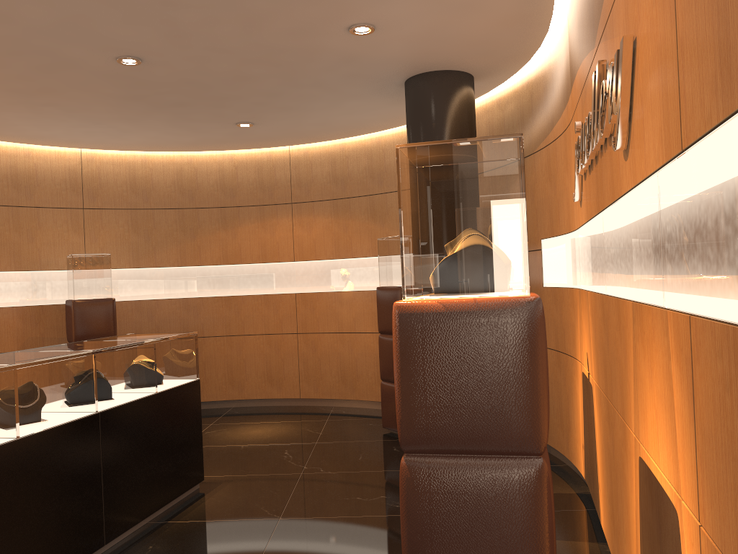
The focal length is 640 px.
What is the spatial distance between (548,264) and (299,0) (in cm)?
284

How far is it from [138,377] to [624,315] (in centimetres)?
311

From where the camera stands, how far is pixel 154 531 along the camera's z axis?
416 centimetres

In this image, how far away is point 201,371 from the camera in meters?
8.24

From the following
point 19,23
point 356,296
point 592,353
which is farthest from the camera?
point 356,296

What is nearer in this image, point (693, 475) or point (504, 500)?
point (693, 475)

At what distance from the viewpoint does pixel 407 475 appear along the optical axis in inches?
79.6

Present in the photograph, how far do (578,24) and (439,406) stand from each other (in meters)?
2.72

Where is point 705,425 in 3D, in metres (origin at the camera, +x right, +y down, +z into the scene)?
(0.78, 0.34, 1.48)

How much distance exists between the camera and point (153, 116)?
253 inches

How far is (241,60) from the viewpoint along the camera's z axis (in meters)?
4.94

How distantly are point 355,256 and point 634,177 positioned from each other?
18.9 feet

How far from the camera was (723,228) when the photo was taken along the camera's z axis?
131 cm

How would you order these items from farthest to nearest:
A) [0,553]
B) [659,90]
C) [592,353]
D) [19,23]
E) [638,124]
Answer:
[19,23], [592,353], [0,553], [638,124], [659,90]

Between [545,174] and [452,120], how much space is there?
89 centimetres

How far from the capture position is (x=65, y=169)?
7706mm

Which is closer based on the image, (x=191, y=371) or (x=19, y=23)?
(x=19, y=23)

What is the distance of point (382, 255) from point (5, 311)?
435 centimetres

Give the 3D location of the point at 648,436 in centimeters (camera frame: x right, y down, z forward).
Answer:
(95, 54, 216)

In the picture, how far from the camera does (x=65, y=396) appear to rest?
356 centimetres

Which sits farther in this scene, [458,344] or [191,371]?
[191,371]

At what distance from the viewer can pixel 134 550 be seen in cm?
387

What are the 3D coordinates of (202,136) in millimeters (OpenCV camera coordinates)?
(-1926, -1618, 7376)
